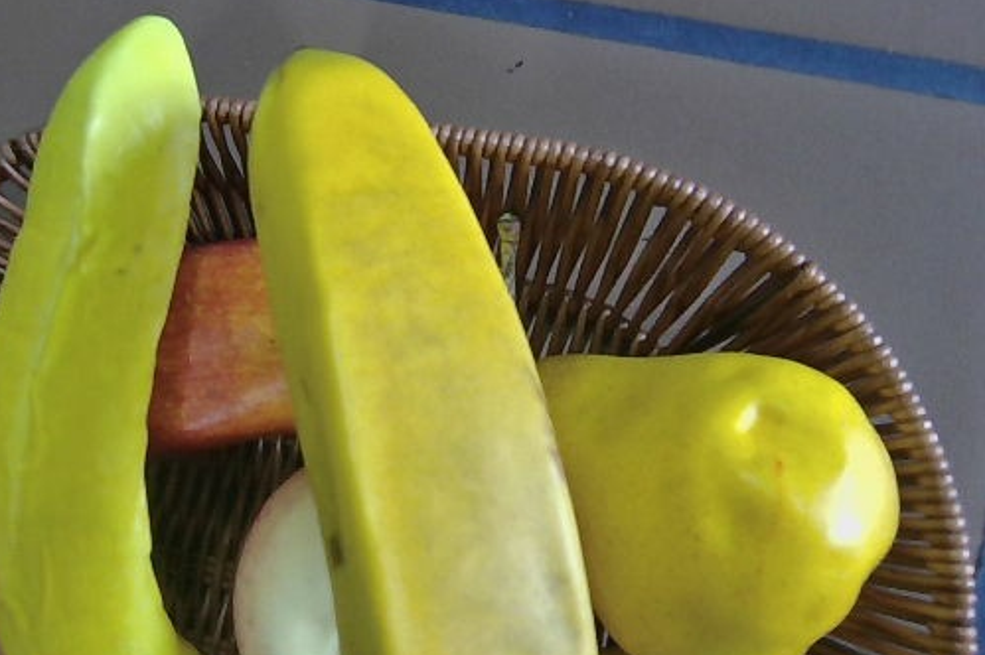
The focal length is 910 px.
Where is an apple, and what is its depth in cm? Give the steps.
Position in the image: (218, 393)
Edges: (194, 248), (224, 445)
Span in pixels = sqrt((224 - 194)^2 + (445 - 248)^2) = 199 px
True span ≈ 5.1 cm
Distance = focal length * true span / span in pixels = 910 * 5.1 / 199 = 23.3 cm
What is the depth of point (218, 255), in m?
0.233
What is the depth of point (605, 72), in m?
0.272
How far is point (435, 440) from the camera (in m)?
0.135
